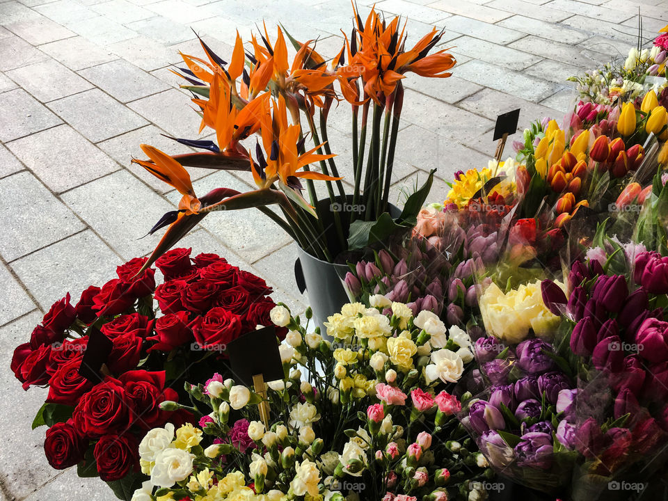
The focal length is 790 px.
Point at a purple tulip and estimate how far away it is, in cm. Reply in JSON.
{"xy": [534, 356], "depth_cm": 100.9}
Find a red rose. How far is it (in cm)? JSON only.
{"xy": [104, 409], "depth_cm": 113.8}
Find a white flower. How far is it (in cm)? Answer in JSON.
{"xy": [171, 467], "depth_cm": 95.9}
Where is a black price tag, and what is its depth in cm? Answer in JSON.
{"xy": [256, 356], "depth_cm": 101.0}
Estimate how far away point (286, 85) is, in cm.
124.2
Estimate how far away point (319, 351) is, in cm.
116.1
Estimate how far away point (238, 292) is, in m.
1.304
